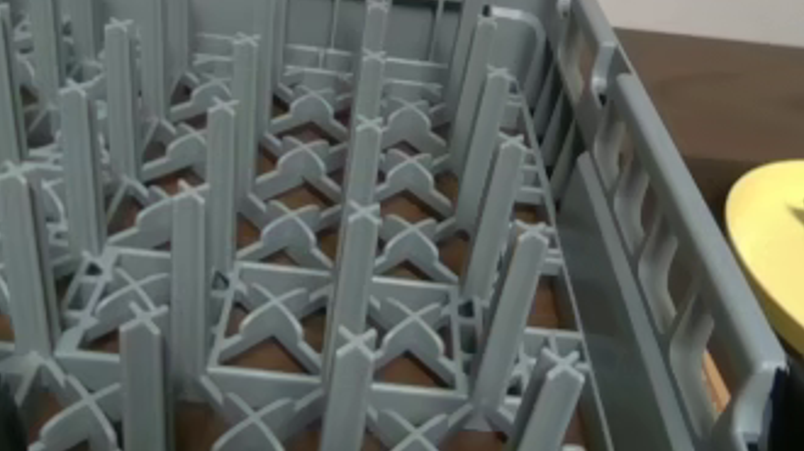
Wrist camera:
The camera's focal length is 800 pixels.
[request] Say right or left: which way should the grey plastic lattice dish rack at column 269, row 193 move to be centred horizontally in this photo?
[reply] Right
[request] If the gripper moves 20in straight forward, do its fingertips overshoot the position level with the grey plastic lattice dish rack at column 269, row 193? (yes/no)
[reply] Yes
